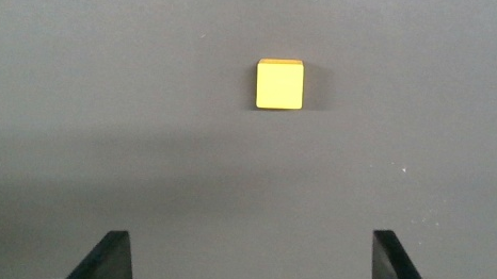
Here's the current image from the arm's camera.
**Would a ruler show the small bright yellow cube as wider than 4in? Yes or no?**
No.

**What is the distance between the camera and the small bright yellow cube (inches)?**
18.0in.

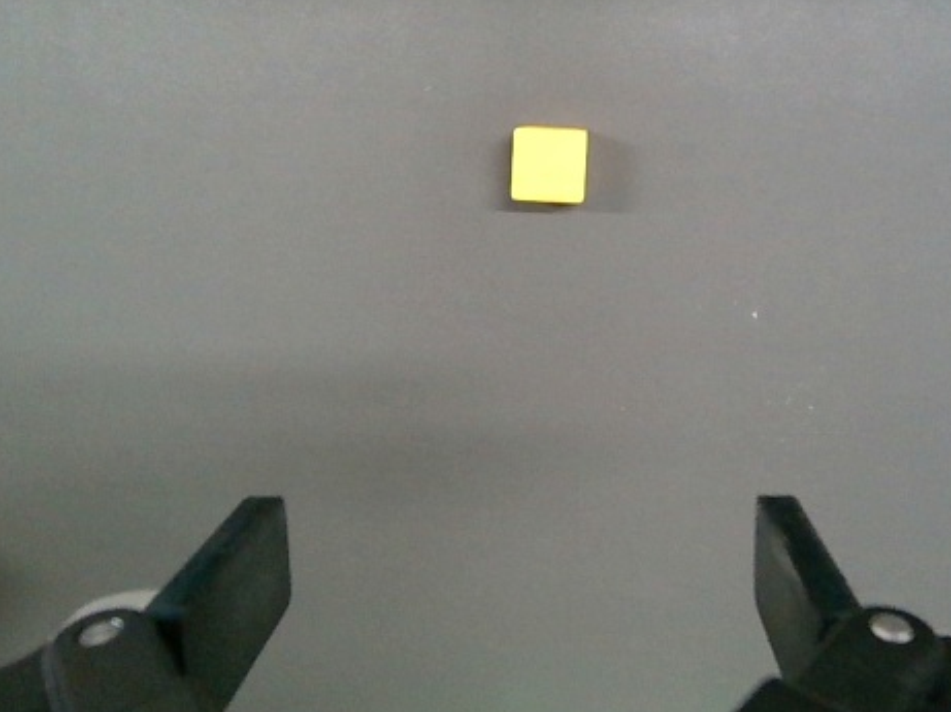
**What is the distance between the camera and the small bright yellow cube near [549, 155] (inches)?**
21.8in.

